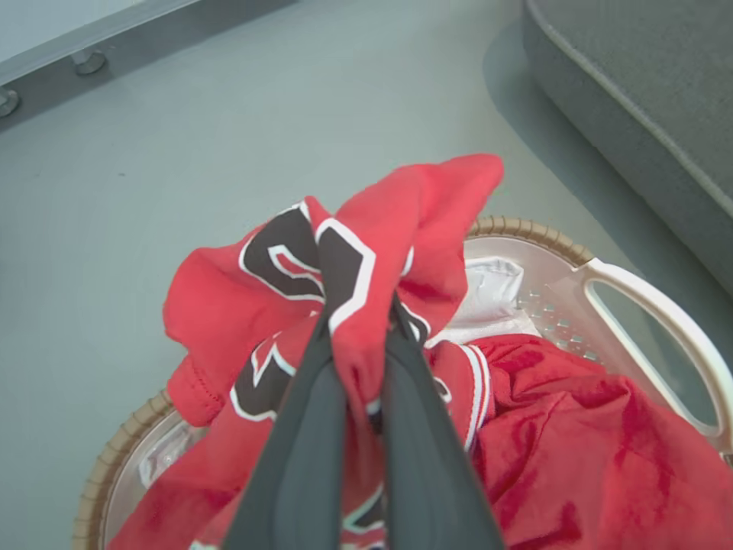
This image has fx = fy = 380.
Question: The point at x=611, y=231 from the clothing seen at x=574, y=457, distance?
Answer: It's about 30.1 cm.

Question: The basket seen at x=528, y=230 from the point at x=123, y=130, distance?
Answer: It's about 42.5 cm.

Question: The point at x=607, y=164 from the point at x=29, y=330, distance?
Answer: It's about 60.9 cm.

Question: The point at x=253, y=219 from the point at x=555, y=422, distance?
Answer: It's about 30.4 cm.

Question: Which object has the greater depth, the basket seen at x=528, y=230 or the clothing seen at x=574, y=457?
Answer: I'd go with the basket.

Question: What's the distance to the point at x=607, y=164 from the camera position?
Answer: 40.8 cm or so.

